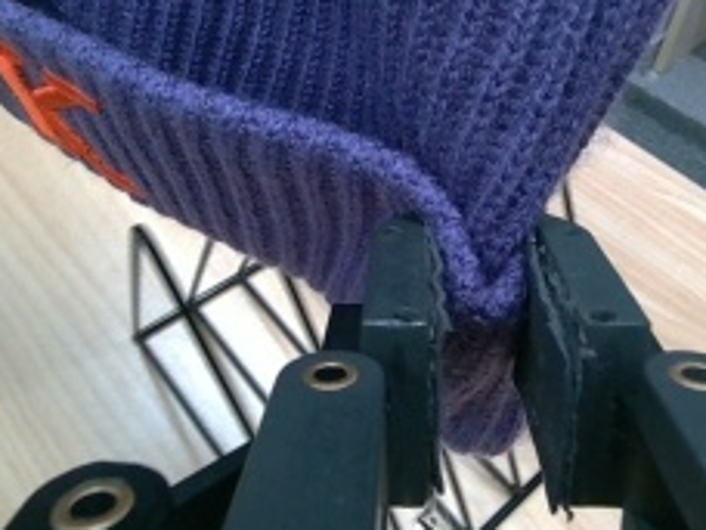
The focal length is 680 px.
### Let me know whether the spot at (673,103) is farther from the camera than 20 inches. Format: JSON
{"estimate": true}

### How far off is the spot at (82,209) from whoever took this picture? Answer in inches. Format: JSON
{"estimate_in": 16.7}

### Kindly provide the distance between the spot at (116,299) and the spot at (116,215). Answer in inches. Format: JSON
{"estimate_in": 2.5}

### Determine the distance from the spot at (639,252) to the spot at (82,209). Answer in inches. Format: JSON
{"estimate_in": 13.4}

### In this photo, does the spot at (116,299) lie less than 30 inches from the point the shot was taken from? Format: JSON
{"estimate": true}

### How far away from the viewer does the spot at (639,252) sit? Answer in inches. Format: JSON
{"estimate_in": 15.7}

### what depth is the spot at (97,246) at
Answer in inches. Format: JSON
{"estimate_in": 16.1}

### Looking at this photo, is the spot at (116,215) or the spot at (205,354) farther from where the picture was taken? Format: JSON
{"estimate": "spot at (116,215)"}

